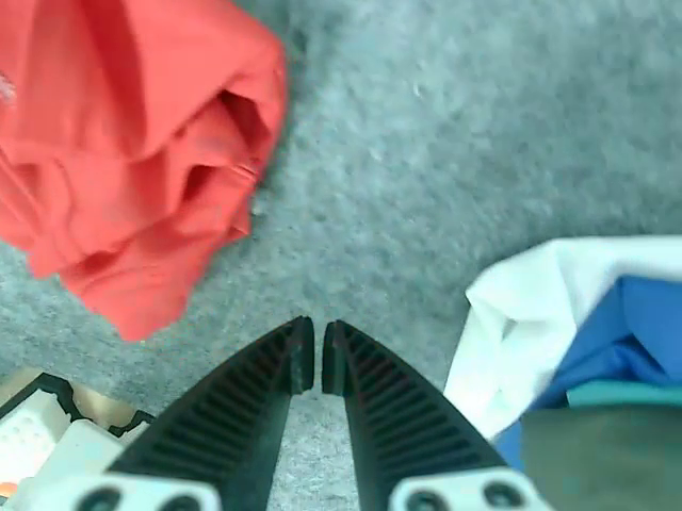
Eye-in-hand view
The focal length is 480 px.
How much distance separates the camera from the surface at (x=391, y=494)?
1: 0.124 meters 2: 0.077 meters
2: 0.077 meters
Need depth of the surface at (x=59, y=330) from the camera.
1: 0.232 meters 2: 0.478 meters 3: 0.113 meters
1: 0.232 meters
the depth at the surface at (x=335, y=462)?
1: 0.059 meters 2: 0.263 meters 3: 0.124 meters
2: 0.263 meters
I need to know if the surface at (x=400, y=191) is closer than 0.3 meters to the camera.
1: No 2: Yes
2: Yes
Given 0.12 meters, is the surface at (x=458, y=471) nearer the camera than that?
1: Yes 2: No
1: Yes
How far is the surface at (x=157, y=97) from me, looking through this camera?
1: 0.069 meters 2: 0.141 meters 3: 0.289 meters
2: 0.141 meters
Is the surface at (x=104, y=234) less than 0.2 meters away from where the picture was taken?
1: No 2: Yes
2: Yes
